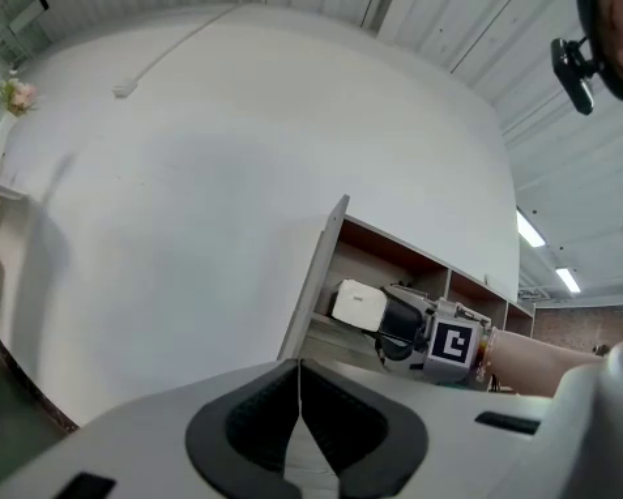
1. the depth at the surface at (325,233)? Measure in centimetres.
49.1 centimetres
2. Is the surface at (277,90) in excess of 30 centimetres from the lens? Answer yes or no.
yes
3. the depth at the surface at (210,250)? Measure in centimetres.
47.6 centimetres
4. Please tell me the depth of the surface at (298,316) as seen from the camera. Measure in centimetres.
41.1 centimetres
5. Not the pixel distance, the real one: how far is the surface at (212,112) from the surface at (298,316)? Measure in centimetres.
71.9 centimetres
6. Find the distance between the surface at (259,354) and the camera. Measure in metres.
0.439 metres
